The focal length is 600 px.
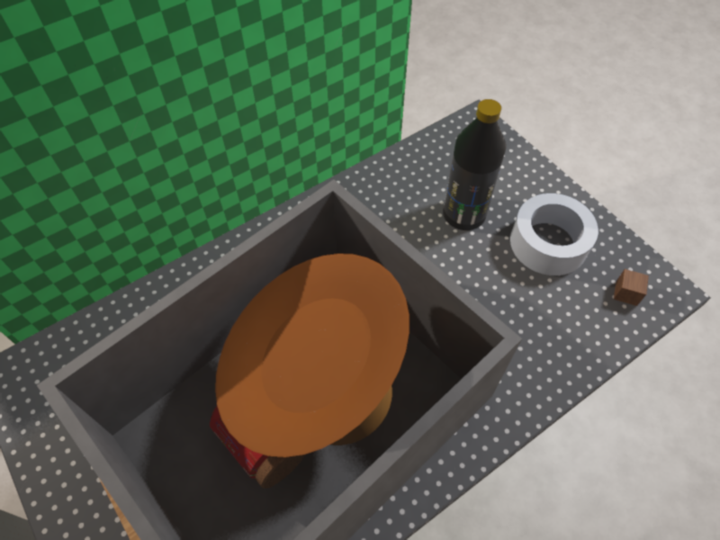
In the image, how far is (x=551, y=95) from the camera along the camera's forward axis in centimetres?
220.2

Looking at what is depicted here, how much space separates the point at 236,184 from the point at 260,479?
66.8 centimetres

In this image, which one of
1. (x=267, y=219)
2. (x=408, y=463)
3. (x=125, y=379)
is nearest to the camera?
(x=408, y=463)

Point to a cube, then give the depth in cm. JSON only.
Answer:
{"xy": [631, 287], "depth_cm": 82.7}

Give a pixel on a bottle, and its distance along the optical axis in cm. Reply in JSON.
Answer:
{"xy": [474, 168], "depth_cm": 80.3}

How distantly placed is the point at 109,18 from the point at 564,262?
2.313 ft

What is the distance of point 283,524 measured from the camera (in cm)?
69.1

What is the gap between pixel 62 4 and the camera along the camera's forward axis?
75.4 centimetres

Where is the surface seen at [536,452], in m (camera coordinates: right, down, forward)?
(0.445, 0.458, 1.509)

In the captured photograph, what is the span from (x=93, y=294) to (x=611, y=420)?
1.278 metres

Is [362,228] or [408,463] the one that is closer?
[408,463]

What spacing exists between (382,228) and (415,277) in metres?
0.070

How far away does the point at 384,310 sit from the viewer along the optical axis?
2.093 feet

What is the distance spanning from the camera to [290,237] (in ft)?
2.429

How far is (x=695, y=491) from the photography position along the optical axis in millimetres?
1458

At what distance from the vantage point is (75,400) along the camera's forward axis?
64.4cm

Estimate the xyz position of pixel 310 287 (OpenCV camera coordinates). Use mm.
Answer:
(-59, 21, 713)

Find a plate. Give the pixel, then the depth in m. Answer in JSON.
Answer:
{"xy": [312, 355], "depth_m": 0.661}

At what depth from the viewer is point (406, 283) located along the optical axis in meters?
0.738
